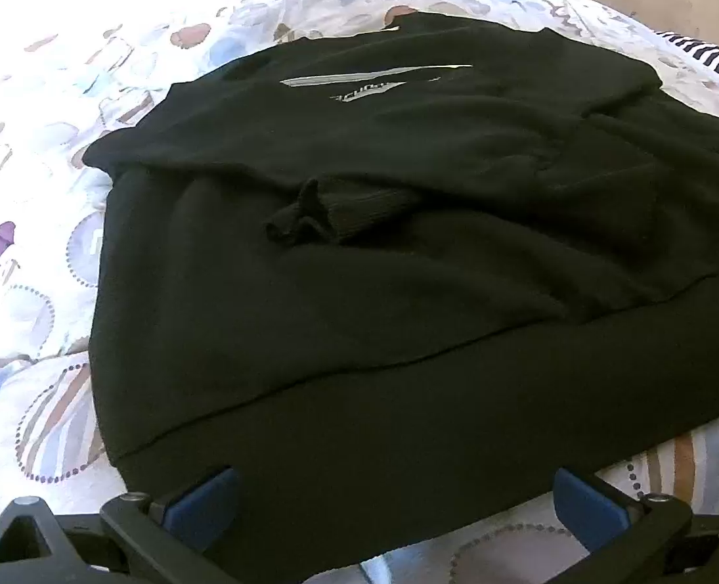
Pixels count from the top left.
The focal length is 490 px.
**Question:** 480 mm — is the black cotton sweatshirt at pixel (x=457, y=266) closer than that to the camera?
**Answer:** Yes.

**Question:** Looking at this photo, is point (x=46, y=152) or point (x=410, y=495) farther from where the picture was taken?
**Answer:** Point (x=46, y=152) is the more distant one.

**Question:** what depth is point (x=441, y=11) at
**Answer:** It's about 636 mm away.

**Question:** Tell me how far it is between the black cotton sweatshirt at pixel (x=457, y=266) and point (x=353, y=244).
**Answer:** Estimated: 57 mm.

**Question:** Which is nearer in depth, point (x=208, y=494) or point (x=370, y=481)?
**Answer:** That would be point (x=208, y=494).

